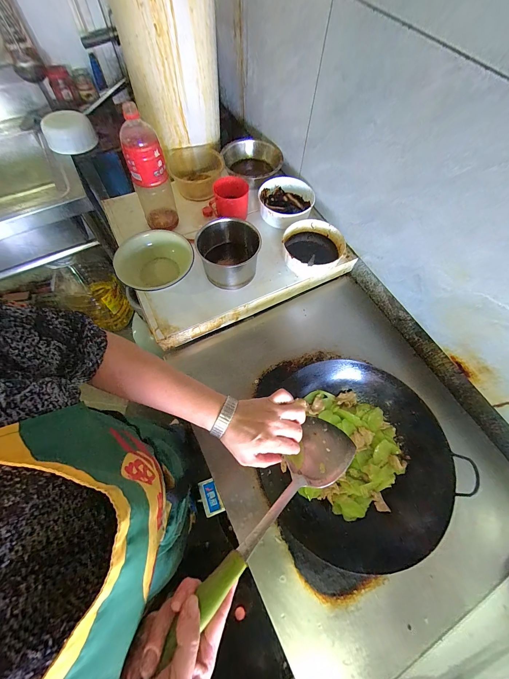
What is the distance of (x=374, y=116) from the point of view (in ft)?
1.771

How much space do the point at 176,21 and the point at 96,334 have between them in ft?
2.806

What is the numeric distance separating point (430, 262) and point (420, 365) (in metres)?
0.290

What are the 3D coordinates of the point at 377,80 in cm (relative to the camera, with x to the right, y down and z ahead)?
(24.1, -50.7, 51.1)

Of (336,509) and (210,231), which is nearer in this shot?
(336,509)

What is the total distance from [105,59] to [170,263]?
3.373 feet

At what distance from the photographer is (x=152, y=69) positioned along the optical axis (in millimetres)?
743

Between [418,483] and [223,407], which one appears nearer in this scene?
[223,407]

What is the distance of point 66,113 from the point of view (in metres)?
0.996

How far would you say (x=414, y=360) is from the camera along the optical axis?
2.385ft

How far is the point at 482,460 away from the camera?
0.618 meters

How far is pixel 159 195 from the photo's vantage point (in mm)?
748

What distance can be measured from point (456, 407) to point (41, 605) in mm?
844

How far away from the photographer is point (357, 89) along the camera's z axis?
1.841 ft

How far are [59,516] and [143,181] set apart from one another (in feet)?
2.431

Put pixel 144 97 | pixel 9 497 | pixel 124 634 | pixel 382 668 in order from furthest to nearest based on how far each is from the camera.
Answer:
pixel 144 97, pixel 382 668, pixel 124 634, pixel 9 497

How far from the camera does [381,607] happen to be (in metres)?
0.491

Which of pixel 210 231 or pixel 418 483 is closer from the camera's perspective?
pixel 418 483

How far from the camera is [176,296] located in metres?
0.736

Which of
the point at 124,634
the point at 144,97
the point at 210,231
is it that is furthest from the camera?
the point at 144,97

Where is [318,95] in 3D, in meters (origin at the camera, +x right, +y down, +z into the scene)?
(0.166, -0.634, 0.678)

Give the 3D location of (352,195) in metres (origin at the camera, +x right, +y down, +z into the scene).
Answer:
(0.261, -0.383, 0.697)

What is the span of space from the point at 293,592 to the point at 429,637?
25.9 centimetres
